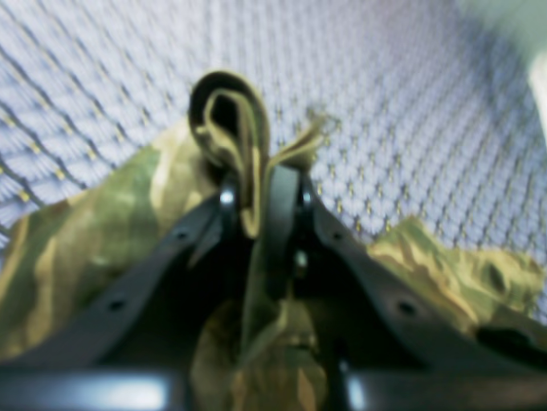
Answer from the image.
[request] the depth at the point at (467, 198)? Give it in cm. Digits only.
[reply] 39
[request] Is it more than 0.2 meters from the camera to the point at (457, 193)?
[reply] yep
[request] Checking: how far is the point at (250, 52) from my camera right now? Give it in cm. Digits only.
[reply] 34
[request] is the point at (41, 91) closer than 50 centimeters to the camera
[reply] yep
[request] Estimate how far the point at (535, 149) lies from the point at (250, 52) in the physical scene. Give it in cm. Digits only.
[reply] 46
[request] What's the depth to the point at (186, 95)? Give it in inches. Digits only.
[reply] 11
